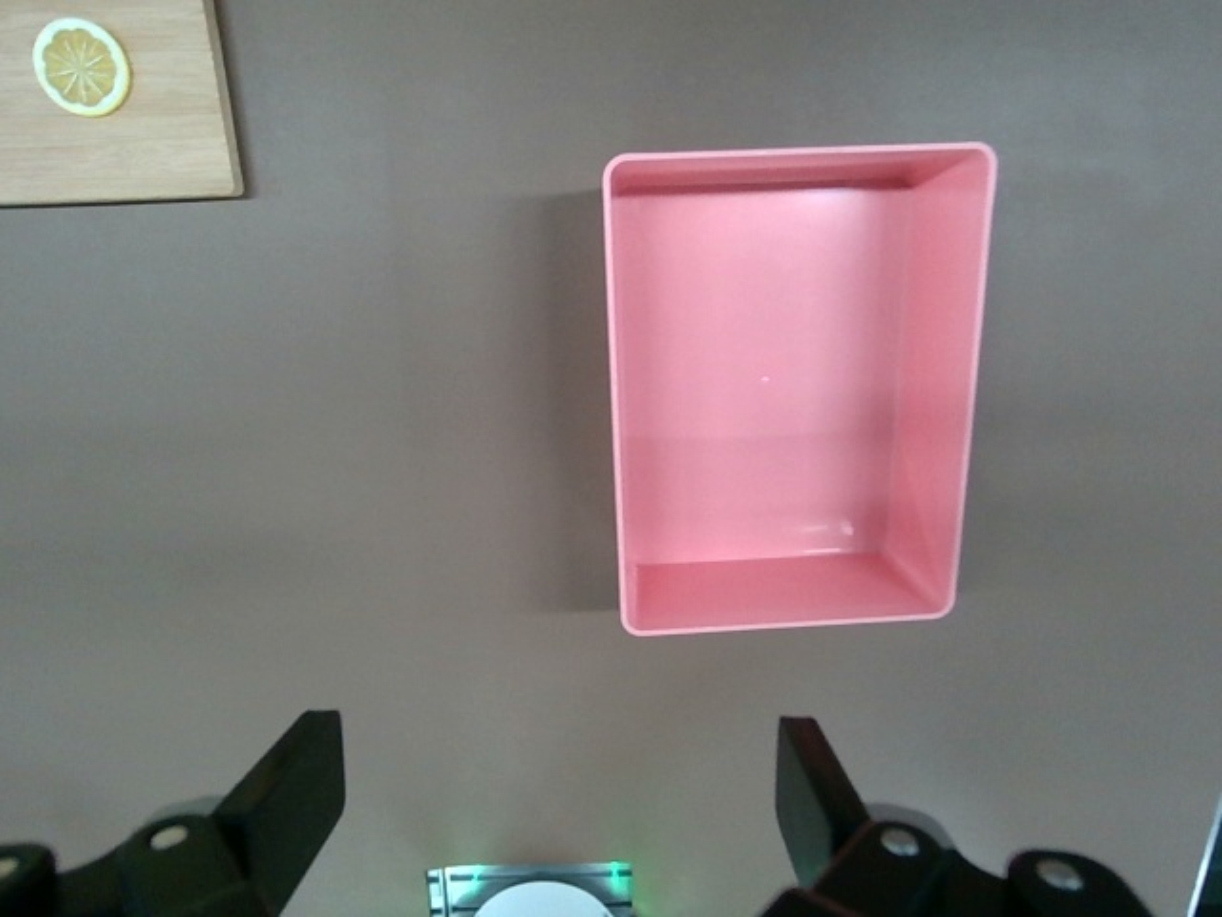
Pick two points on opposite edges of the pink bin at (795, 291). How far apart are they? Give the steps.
True span ≈ 25.7 cm
Opposite edges: (614, 395), (975, 383)
Span in pixels = √((975 - 614)² + (395 - 383)²) = 361 px
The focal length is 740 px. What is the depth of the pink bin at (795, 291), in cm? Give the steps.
Distance from the camera = focal length × true span / span in pixels = 740 × 25.7 / 361 = 52.7 cm
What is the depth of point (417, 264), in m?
0.547
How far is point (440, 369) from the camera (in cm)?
56.9
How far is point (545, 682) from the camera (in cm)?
64.9
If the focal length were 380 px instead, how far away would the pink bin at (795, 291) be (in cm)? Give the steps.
Distance from the camera = focal length × true span / span in pixels = 380 × 25.7 / 361 = 27.1 cm
